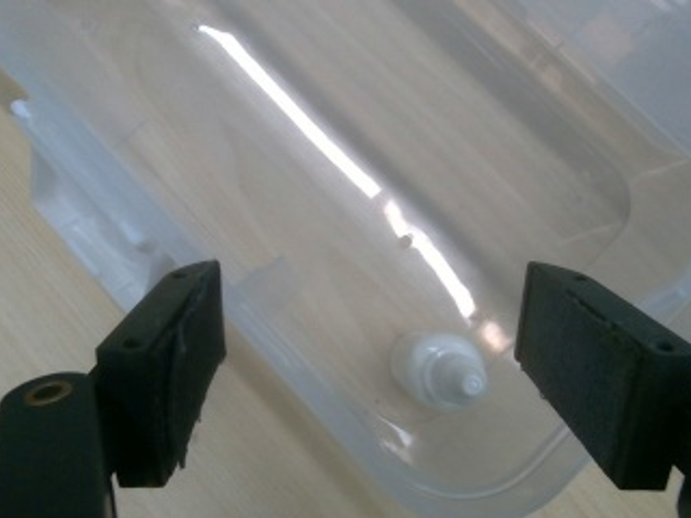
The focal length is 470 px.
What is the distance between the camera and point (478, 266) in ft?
0.78

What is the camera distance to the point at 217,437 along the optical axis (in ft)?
0.73

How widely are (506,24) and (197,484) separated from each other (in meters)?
0.29

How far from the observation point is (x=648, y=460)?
0.07 meters

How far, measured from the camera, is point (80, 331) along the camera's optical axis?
0.23m

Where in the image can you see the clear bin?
(117, 232)

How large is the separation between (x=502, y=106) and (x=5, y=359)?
285 mm

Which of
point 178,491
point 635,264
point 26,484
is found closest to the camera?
point 26,484

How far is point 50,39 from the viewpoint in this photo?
24.9cm

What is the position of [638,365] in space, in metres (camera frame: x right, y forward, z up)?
(0.042, 0.070, -0.016)

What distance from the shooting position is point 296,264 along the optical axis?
236 mm

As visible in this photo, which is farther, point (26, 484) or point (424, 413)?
point (424, 413)

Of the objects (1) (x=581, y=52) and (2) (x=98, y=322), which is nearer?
(2) (x=98, y=322)

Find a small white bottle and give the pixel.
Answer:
[437, 370]

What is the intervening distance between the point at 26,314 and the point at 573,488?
0.28 m

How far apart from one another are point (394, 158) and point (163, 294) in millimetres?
182

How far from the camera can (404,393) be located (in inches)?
9.02

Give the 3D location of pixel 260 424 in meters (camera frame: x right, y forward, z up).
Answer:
(-0.041, 0.224, -0.080)

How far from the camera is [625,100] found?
0.26 meters
